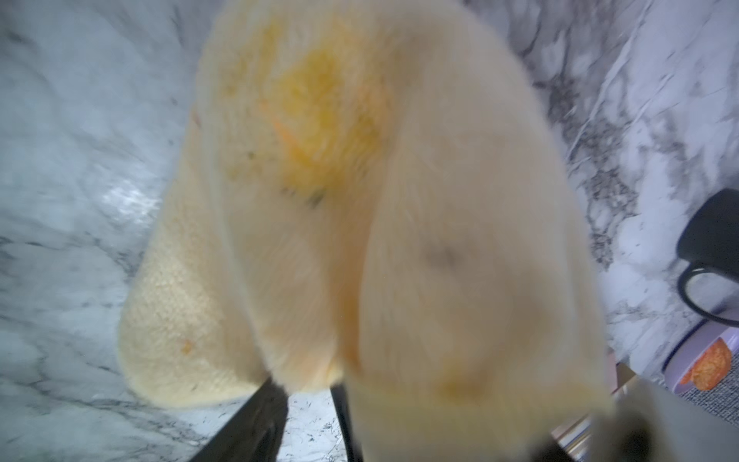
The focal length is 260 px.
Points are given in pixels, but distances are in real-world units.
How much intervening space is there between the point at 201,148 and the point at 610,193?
0.887 feet

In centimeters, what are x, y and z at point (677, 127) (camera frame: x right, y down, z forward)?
(22.7, -7.5, 19.4)

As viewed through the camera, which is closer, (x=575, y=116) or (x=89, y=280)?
(x=89, y=280)

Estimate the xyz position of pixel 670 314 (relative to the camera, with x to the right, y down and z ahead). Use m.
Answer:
(0.427, 0.109, 0.373)

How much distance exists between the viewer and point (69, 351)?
0.122 m

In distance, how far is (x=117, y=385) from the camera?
13.9 centimetres

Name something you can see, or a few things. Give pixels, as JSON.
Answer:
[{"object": "stained cloth", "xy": [360, 201]}]

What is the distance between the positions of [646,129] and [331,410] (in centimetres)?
31.0

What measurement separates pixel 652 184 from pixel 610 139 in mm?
85

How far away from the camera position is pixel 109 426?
0.492 ft

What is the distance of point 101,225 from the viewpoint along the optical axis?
0.105 meters

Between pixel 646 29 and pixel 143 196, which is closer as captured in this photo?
pixel 143 196

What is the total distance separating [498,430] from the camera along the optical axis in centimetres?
6.5

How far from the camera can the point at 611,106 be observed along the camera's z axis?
164 mm

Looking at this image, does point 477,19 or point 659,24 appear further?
point 659,24

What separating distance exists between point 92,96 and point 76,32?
0.055ft

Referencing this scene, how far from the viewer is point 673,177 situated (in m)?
0.222

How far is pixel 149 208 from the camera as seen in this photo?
106 millimetres
